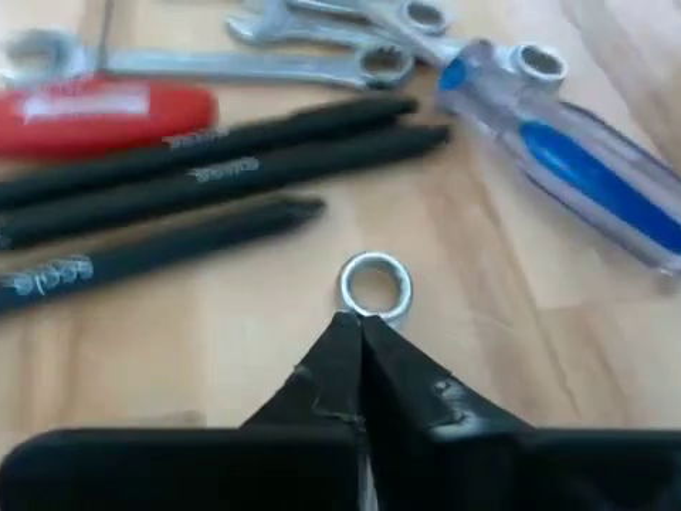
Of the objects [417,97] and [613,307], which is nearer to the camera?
[613,307]

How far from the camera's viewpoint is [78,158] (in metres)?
0.128

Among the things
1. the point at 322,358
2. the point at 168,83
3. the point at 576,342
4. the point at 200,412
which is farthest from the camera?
the point at 168,83

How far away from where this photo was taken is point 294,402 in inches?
2.54

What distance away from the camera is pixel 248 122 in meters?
0.141

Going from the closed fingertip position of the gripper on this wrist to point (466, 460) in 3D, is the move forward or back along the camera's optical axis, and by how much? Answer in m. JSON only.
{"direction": "back", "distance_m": 0.064}

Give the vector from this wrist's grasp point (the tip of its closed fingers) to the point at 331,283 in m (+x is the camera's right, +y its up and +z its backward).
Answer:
(-0.007, 0.011, -0.019)

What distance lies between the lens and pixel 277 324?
121 millimetres

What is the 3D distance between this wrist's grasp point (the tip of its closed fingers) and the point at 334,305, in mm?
18

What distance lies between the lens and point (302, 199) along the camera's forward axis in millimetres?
137

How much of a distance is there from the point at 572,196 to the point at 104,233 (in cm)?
13.5

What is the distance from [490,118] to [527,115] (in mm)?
11

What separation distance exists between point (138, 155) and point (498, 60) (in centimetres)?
12.5

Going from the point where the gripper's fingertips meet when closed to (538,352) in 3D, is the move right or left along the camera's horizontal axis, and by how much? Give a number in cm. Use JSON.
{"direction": "right", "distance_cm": 4.8}

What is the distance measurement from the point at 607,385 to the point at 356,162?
9.3 cm

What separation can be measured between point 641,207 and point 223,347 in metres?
0.119

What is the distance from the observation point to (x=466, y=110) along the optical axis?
0.149m

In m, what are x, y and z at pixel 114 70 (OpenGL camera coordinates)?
(-0.077, 0.062, -0.150)

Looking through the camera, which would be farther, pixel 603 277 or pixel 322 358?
pixel 603 277

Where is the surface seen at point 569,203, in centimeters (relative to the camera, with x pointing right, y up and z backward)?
(6.7, 1.5, -13.9)

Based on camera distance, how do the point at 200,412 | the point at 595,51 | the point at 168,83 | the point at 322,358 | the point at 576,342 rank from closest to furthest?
the point at 322,358 → the point at 200,412 → the point at 576,342 → the point at 168,83 → the point at 595,51

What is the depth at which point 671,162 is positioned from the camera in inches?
6.46

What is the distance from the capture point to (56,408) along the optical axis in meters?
0.104

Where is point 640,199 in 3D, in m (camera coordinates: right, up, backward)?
(0.082, 0.015, -0.130)

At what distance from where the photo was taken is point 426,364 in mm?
79

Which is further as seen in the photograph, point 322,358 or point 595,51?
point 595,51

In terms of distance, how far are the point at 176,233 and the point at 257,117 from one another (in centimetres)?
5.0
